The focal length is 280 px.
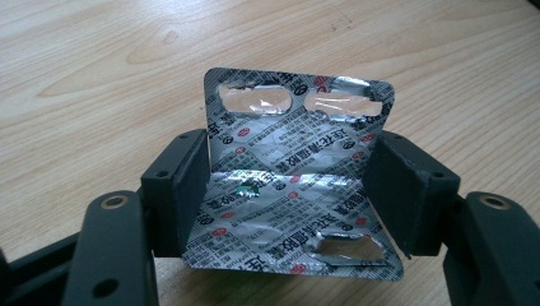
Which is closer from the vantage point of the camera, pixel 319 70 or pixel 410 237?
pixel 410 237

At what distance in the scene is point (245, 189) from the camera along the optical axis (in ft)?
0.282

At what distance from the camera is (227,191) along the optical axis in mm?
85

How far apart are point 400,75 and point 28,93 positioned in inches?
6.71

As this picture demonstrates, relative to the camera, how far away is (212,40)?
0.452 ft

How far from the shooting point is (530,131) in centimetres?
12.5

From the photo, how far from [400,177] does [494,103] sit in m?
0.098

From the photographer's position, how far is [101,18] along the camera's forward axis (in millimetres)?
141

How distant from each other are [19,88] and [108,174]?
0.062 m

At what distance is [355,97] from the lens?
0.269 feet

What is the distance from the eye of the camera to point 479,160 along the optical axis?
0.385ft

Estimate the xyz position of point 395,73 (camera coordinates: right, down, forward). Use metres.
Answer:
(0.061, -0.039, 0.135)

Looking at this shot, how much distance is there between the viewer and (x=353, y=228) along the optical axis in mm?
76

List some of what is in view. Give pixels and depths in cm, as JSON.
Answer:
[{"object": "silver foil blister pack", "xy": [293, 128], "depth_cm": 8.7}]

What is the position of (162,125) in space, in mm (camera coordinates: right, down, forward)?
(-46, -12, 117)

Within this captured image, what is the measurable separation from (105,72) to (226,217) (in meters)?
0.098

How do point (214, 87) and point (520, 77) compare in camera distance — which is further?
point (520, 77)

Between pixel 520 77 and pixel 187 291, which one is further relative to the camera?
pixel 520 77
